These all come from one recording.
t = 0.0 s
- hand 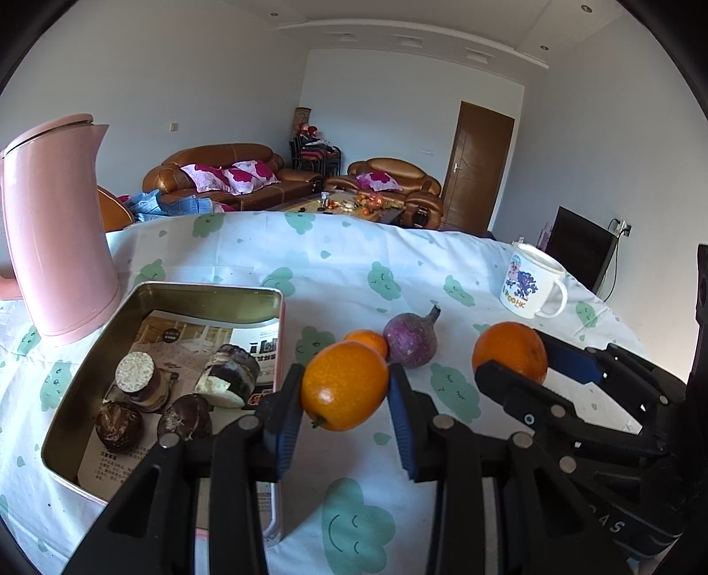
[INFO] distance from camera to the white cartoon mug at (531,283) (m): 0.33
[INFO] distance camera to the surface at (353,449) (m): 0.17
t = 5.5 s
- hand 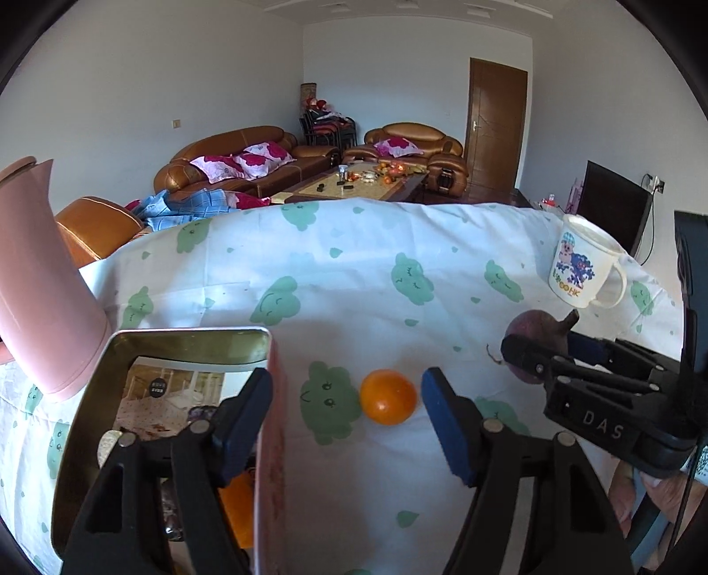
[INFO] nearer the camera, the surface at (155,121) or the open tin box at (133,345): open tin box at (133,345)
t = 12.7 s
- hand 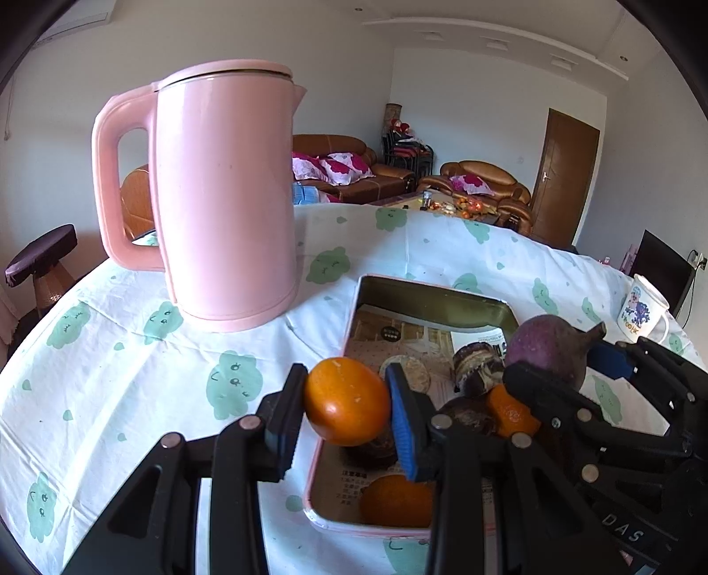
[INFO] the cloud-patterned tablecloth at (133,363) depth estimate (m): 0.18
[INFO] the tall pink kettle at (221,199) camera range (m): 0.17
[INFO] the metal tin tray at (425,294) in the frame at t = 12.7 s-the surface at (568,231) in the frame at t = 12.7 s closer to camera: metal tin tray at (425,294) in the frame at t = 12.7 s
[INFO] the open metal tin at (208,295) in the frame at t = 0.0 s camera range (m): 0.23
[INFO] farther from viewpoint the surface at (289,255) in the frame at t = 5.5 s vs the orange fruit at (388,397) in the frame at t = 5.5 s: surface at (289,255) in the frame at t = 5.5 s
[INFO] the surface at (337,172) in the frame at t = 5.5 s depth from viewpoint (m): 1.94
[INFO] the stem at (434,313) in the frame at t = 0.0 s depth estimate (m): 0.23
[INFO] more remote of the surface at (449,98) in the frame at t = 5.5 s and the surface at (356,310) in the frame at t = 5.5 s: surface at (449,98) in the frame at t = 5.5 s
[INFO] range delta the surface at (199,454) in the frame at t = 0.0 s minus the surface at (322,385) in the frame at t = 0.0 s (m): -0.03
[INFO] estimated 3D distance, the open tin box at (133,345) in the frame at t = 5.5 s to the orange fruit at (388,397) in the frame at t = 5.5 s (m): 0.21
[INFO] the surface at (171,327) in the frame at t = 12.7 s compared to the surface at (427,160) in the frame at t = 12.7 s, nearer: surface at (171,327) in the frame at t = 12.7 s
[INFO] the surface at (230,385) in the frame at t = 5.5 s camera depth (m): 0.19
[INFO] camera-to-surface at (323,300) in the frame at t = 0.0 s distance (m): 0.31
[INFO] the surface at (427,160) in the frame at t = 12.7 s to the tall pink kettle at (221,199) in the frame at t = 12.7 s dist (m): 4.19
